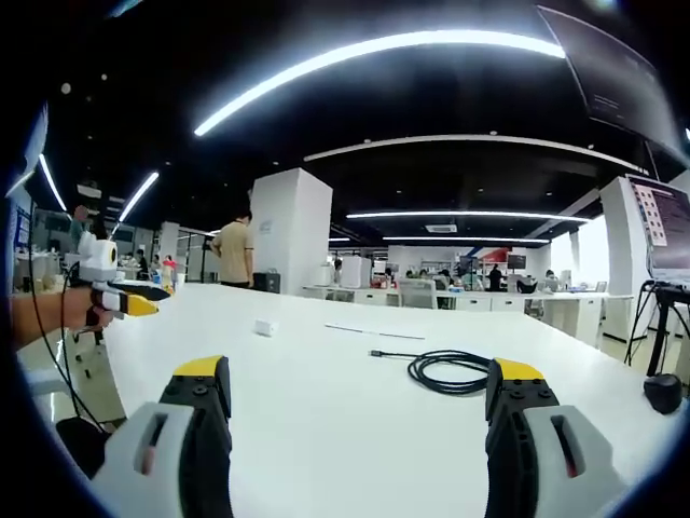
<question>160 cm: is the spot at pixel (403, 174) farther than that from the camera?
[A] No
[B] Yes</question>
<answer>B</answer>
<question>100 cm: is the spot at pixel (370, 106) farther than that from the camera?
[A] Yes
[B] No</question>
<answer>A</answer>
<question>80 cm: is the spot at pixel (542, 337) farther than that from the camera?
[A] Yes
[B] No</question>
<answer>B</answer>
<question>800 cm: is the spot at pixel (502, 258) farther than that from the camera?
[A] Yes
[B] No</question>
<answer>B</answer>
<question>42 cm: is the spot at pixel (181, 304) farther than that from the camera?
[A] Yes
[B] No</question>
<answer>A</answer>
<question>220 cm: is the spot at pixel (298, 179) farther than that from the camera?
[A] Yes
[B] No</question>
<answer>A</answer>
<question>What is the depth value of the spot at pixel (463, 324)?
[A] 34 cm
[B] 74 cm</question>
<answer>B</answer>
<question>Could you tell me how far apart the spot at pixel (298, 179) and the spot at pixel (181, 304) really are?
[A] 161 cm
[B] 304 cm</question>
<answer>B</answer>
